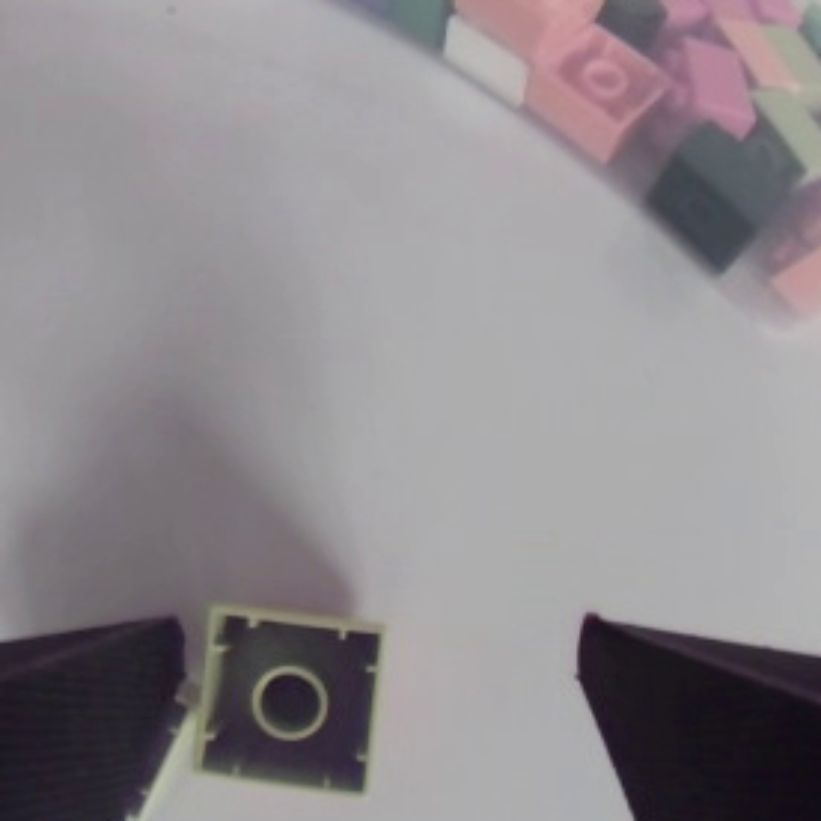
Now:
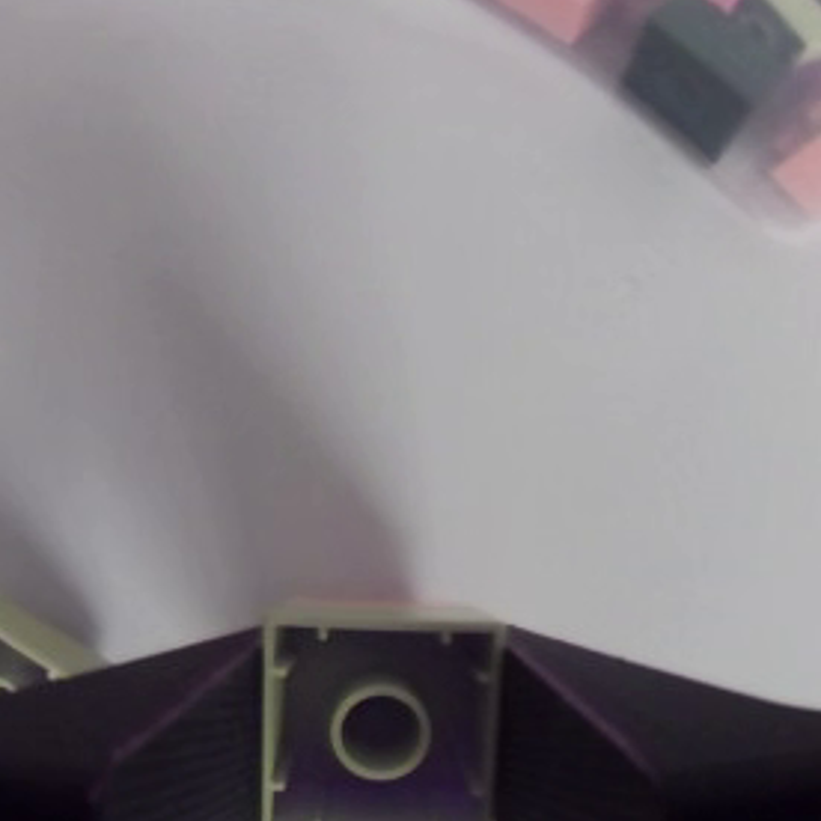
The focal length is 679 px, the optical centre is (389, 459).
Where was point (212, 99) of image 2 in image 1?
[287, 194]
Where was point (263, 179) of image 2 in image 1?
[334, 273]
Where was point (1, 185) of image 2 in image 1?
[88, 255]
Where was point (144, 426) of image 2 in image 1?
[227, 487]
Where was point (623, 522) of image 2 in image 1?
[634, 581]
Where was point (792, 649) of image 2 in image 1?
hidden
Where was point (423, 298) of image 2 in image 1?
[472, 388]
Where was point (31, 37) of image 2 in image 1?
[110, 112]
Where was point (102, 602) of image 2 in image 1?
[184, 639]
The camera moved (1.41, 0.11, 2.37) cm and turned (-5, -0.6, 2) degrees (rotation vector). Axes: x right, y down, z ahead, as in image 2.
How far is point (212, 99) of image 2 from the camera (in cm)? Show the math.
Same point in image 1: (287, 194)
Lens distortion: too large to triangulate
Depth by eye: about 14.7 cm
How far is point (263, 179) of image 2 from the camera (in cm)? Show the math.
Same point in image 1: (334, 273)
Lens distortion: too large to triangulate
Depth by eye: about 14.3 cm
